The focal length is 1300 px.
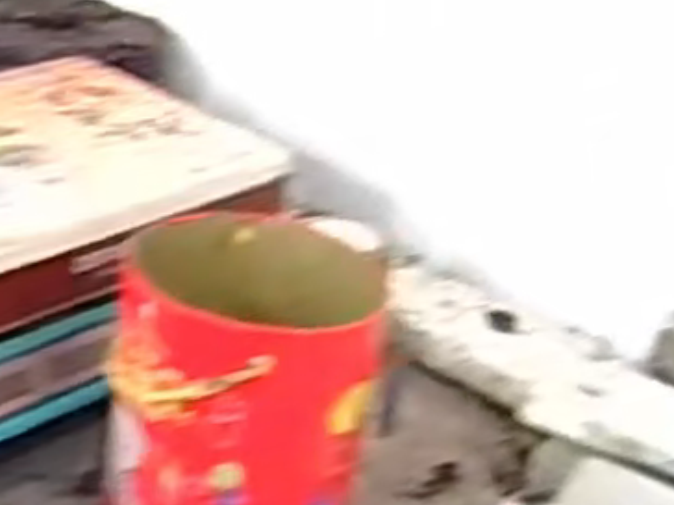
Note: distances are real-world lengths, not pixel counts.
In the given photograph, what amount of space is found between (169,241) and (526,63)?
37.3cm

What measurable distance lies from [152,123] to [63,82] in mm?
95

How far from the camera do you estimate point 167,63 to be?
126.4 centimetres

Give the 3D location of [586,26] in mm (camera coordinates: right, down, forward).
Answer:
(196, -178, 1031)

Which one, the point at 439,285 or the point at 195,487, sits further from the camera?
the point at 439,285

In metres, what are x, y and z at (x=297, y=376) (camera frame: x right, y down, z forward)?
(-0.024, 0.074, 0.788)

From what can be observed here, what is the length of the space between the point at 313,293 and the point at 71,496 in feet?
0.765

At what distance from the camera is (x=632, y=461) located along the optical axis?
906mm

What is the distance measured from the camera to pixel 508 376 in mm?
1033

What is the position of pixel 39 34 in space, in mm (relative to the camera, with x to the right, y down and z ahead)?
(-275, -202, 1182)

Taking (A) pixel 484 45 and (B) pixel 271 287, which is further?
(A) pixel 484 45

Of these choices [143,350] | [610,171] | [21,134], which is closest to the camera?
[143,350]

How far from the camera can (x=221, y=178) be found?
96.5 cm

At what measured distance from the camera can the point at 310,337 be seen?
0.781 meters

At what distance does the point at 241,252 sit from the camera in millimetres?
867

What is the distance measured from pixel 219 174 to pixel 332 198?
0.254 m

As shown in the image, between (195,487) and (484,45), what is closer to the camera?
(195,487)

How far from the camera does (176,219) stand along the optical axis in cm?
92.0

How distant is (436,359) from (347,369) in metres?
0.317

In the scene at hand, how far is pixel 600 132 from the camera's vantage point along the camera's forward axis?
107.5cm

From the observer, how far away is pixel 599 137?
1.085 metres

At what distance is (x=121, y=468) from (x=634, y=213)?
0.495 meters

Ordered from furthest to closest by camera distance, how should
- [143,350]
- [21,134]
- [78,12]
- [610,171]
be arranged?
[78,12], [610,171], [21,134], [143,350]
